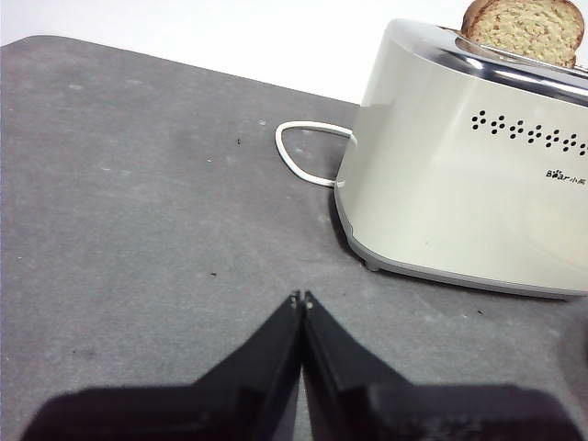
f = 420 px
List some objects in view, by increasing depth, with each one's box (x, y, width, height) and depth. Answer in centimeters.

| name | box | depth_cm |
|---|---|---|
| cream toaster | [334, 20, 254, 278] | 28.9 |
| bread slice | [461, 0, 123, 67] | 34.4 |

